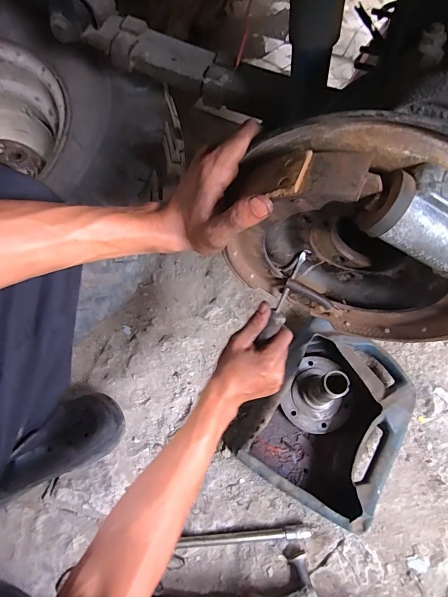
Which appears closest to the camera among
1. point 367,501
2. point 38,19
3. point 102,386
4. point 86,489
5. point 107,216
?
point 107,216

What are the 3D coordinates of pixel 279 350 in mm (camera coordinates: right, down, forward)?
(67, 64, 421)

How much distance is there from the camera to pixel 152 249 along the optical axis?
345 millimetres

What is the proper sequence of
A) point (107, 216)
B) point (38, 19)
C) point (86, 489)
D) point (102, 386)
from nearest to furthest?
point (107, 216)
point (86, 489)
point (102, 386)
point (38, 19)

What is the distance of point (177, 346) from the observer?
0.699m

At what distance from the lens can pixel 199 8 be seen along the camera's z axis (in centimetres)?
103.8

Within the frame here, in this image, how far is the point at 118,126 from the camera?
24.22 inches

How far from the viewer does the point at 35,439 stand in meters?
0.504

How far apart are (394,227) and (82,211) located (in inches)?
9.69

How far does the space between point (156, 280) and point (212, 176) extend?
1.632ft

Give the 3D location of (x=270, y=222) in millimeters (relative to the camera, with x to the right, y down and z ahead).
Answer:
(42, -64, 323)

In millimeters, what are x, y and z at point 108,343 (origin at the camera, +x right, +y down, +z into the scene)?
(-224, 92, 704)

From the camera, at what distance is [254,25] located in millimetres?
1190

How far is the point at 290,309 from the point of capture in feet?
2.365

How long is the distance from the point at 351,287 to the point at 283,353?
110 mm

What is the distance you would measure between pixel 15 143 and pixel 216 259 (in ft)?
1.643

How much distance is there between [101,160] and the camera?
0.603 metres

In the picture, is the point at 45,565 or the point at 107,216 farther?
the point at 45,565

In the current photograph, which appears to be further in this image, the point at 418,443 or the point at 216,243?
the point at 418,443

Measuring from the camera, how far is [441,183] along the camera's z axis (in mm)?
234

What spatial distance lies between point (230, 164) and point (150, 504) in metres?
0.327

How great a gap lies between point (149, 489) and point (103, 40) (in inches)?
22.96

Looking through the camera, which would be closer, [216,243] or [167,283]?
[216,243]
